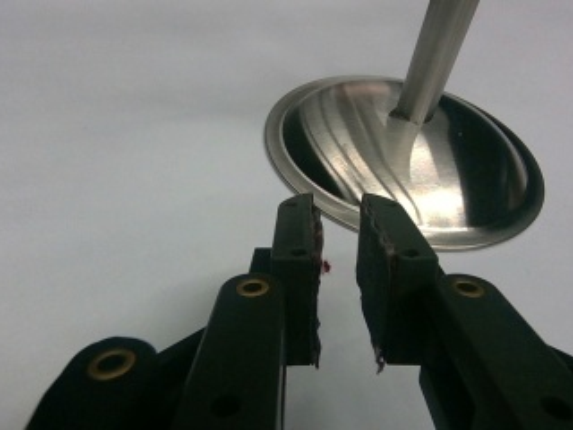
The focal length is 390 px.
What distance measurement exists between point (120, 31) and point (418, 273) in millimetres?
287

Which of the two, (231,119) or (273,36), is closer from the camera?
(231,119)

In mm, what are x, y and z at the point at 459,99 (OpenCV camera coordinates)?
(108, -72, 239)

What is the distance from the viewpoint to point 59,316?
128 millimetres

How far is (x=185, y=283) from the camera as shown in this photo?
140mm

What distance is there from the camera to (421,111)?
183mm

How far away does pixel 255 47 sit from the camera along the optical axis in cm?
28.1

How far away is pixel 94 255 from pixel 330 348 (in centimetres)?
9.2

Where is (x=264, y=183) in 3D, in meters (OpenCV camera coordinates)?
(-0.010, -0.014, 0.180)

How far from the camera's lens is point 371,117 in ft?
0.72

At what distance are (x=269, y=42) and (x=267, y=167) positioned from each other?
147 mm

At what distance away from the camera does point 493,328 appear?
6.0 centimetres

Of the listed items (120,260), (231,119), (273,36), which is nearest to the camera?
(120,260)

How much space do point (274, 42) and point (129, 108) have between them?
5.13 inches

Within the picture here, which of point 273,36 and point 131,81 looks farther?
point 273,36

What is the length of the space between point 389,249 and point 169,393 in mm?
48

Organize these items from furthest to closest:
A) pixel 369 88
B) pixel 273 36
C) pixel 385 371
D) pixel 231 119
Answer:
1. pixel 273 36
2. pixel 369 88
3. pixel 231 119
4. pixel 385 371

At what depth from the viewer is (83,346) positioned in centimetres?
12.2

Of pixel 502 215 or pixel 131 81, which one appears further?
pixel 131 81

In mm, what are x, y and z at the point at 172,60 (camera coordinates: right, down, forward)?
(-74, -101, 256)

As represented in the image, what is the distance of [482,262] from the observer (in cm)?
15.7

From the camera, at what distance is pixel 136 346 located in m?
0.06

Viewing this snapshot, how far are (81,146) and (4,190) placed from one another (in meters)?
0.04
